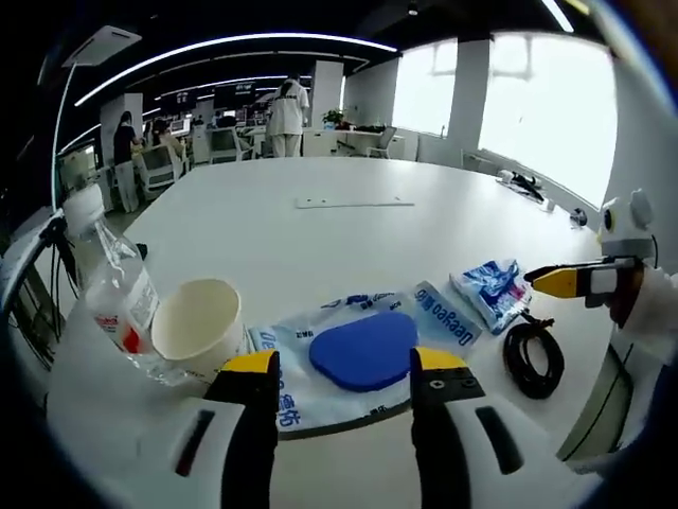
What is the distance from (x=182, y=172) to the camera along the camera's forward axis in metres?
2.022

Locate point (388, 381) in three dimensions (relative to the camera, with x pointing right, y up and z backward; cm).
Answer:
(3.6, -10.8, -16.2)

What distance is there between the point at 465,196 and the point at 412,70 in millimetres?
4171

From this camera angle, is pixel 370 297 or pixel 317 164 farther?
pixel 317 164

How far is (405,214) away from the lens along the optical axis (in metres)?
0.480

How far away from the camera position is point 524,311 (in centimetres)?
22.9

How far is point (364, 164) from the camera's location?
2.935 feet

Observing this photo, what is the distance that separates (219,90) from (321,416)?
137.62 inches

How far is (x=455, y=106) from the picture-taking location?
97.08 inches

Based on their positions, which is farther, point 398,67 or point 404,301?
point 398,67

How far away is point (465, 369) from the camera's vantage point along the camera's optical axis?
0.265 feet

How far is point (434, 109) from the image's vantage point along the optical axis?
2.918 meters

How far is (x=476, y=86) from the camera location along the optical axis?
197.1 centimetres

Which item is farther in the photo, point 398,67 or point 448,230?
point 398,67

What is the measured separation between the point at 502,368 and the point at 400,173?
0.785m

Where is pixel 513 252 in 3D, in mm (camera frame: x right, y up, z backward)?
(372, -1, -390)

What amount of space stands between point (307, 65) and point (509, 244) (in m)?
6.475
